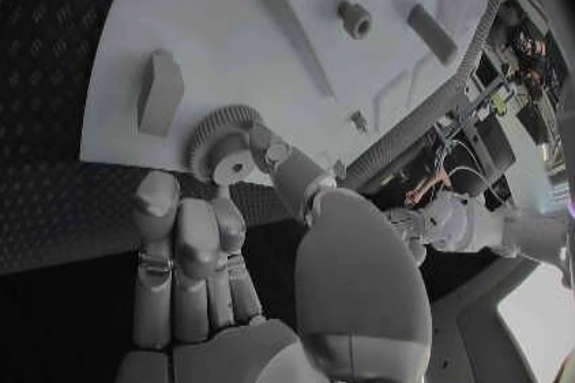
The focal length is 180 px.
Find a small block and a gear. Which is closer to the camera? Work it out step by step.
Small block: at (158, 92), depth ≈ 5.3 cm
Gear: at (221, 145), depth ≈ 11.3 cm
Depths: 5.3 < 11.3
Answer: small block
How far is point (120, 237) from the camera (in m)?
0.164
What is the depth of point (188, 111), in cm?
9.7
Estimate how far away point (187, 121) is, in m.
0.102
